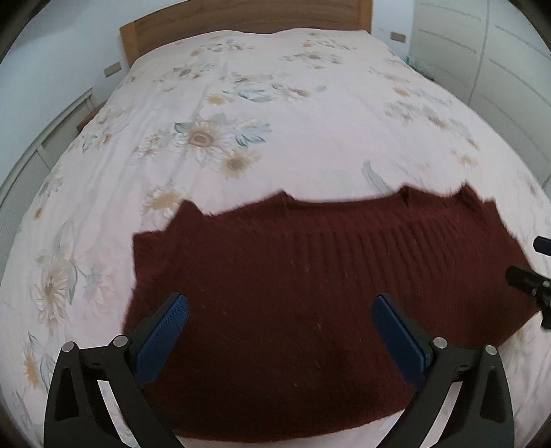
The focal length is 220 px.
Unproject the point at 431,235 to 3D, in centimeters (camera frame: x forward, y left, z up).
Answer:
(18.8, -16.4, -1.0)

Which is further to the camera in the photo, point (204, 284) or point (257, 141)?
point (257, 141)

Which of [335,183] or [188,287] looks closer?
[188,287]

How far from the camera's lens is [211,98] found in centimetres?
49.5

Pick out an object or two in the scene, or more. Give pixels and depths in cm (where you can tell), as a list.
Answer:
- flowered bed cover (277, 115): 40.1 cm
- wooden headboard (241, 19)

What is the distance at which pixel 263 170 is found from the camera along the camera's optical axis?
0.299 m

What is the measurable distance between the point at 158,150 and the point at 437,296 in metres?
0.473

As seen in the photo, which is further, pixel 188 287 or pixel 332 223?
pixel 332 223

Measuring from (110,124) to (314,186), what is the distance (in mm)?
702

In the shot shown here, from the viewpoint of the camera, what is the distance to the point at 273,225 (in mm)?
216

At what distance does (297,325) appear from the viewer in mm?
148

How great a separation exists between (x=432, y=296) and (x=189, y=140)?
43.4cm

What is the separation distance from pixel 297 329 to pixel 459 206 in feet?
0.896

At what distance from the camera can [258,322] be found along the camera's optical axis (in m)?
0.152

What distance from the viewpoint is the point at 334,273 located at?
172 millimetres

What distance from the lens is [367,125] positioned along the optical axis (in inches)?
14.68

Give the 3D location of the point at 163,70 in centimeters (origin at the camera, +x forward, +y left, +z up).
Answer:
(74.6, 53.4, 73.2)

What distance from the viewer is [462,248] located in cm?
18.3
